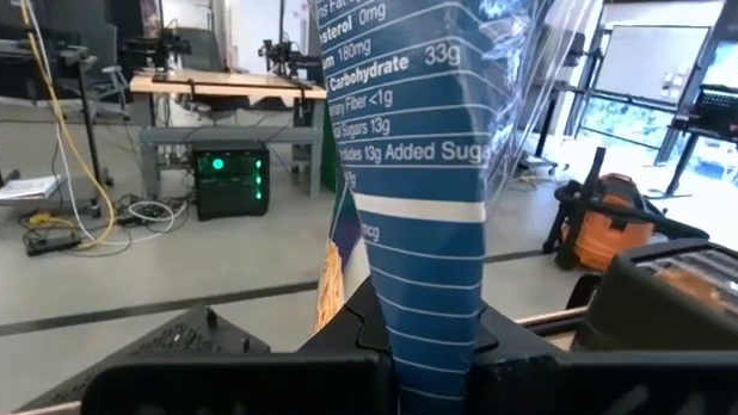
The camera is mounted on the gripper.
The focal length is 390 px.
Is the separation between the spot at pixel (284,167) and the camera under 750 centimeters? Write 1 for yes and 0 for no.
1
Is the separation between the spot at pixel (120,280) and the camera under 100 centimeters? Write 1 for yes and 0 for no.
0
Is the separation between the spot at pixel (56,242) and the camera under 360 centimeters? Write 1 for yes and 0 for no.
1
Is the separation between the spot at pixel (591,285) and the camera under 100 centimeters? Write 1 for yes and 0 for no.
1
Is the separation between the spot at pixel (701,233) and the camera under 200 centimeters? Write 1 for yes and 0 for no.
0
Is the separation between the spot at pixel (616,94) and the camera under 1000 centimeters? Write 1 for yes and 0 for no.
1
